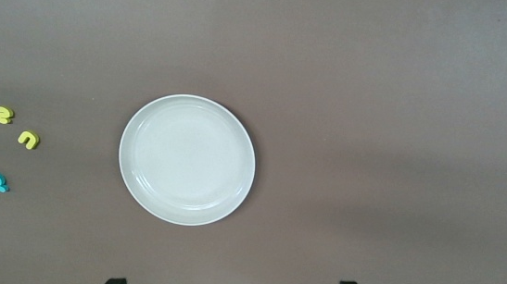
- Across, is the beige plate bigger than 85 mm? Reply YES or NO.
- YES
